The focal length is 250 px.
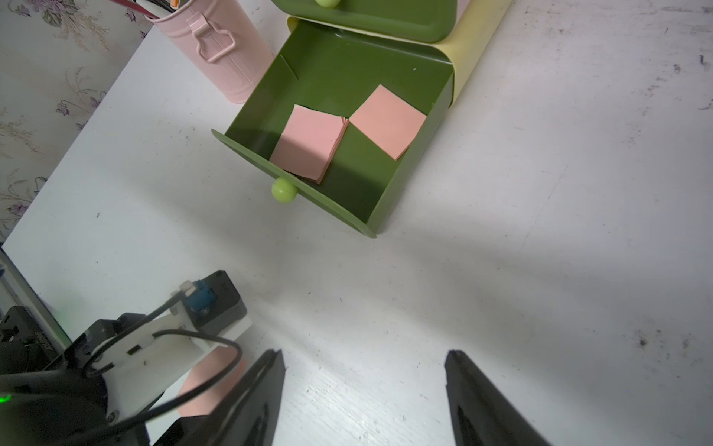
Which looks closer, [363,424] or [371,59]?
[363,424]

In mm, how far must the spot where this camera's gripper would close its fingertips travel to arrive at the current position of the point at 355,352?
134

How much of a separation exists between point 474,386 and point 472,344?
13.8 centimetres

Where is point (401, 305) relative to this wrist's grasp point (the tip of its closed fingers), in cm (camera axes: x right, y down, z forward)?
(3.6, 1.7, 12.2)

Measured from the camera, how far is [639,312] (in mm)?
171

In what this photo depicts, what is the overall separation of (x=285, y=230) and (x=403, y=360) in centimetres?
16.6

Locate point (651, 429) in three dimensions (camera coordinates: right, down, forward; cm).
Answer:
(18.1, 12.0, 15.5)

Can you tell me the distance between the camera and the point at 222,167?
1.087ft

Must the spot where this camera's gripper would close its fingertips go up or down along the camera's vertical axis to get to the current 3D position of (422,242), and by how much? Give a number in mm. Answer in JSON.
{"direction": "up", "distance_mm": 33}

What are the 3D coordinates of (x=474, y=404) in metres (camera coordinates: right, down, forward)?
(0.033, 0.049, 0.073)

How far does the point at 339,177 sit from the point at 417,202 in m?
0.087

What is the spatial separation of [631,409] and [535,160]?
0.173 m

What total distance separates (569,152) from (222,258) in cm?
35.8

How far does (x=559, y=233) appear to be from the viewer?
198 mm

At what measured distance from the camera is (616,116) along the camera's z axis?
8.28 inches

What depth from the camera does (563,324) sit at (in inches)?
7.14

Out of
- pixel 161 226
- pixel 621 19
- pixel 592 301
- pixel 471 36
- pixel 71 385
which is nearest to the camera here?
pixel 71 385

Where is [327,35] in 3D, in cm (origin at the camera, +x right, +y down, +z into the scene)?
(-4.0, -22.1, 32.0)

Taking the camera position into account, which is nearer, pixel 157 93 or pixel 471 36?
pixel 471 36

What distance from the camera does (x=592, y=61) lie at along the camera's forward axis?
0.229 meters

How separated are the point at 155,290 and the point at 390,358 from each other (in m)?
0.292

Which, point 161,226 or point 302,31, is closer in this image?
point 302,31

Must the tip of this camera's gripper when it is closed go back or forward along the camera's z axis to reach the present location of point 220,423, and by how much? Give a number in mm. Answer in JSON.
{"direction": "back", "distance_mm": 31}

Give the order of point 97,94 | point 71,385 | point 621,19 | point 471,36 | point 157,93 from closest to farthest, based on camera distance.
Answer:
point 71,385 < point 471,36 < point 621,19 < point 157,93 < point 97,94

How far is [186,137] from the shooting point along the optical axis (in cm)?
37.2

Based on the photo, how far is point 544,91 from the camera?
23.5 centimetres

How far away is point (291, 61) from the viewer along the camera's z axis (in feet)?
0.982
